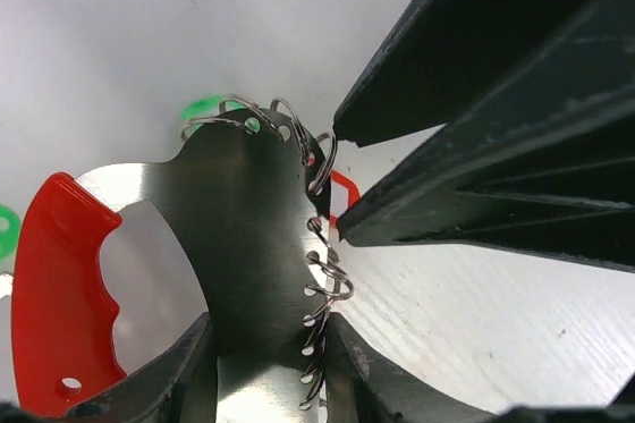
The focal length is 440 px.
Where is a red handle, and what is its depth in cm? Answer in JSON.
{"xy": [64, 310], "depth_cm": 11.5}
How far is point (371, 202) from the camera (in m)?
0.101
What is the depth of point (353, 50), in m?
0.192
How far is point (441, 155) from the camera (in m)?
0.081
